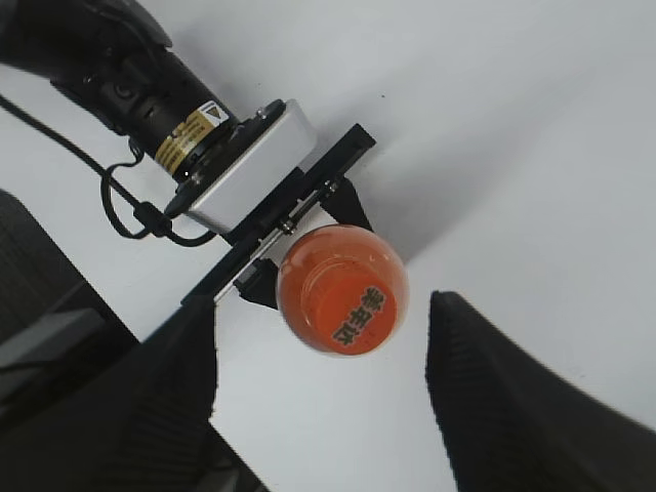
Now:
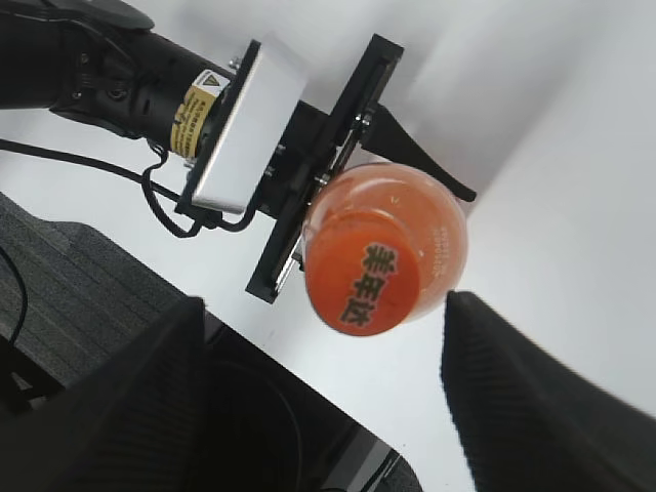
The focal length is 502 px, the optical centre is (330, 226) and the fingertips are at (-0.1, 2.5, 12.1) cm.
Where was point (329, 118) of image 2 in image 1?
[304, 178]
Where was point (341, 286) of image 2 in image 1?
[341, 312]
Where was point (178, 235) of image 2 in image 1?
[124, 235]
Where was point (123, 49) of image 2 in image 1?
[152, 59]
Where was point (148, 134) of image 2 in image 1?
[135, 135]
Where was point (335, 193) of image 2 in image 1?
[318, 241]
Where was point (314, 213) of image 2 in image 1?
[296, 253]
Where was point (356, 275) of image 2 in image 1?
[354, 306]
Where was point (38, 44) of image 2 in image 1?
[77, 26]
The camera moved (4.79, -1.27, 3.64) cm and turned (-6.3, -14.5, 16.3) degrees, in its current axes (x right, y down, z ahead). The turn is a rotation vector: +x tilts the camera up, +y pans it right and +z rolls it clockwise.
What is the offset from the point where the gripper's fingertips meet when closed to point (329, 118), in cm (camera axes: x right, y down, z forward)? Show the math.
Match in image 1: (304, 178)
Lens distortion: small
With the camera's turn undone = (304, 178) rotated by (6.3, 14.5, -16.3) degrees = (410, 112)
Shift in x = 410 − 329 = 81 px
Pixels from centre = 410 − 330 = 80 px
Depth = (focal length × move right − pixels from centre × move ahead) / shift = (502 × 4.79 − 80 × 3.64) / 81 = (2404.58 − 291.2) / 81 = 2113.38 / 81 = 26.1 cm
Right of the camera = (x − centre x) × depth / focal length = (329 − 330) × 26.1 / 502 = -0.1 cm
Down from the camera = (y − centre y) × depth / focal length = (118 − 226) × 26.1 / 502 = -5.6 cm
Offset = (right, down, depth) − fingertips = (-0.1, -5.6, 26.1) − (-0.1, 2.5, 12.1) = (0.0, -8.1, 14.0) cm
Between the fingers? no
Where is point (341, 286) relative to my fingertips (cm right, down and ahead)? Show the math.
Match in image 1: (341, 312)
Lens distortion: small
With the camera's turn undone = (341, 312) rotated by (6.3, 14.5, -16.3) degrees = (486, 234)
Shift in x = 486 − 341 = 145 px
Pixels from centre = 486 − 330 = 156 px
Depth = (focal length × move right − pixels from centre × move ahead) / shift = (502 × 4.79 − 156 × 3.64) / 145 = (2404.58 − 567.84) / 145 = 1836.74 / 145 = 12.7 cm
Right of the camera = (x − centre x) × depth / focal length = (341 − 330) × 12.7 / 502 = 0.3 cm
Down from the camera = (y − centre y) × depth / focal length = (286 − 226) × 12.7 / 502 = 1.5 cm
Offset = (right, down, depth) − fingertips = (0.3, 1.5, 12.7) − (-0.1, 2.5, 12.1) = (0.4, -1.0, 0.6) cm
Between the fingers? maybe
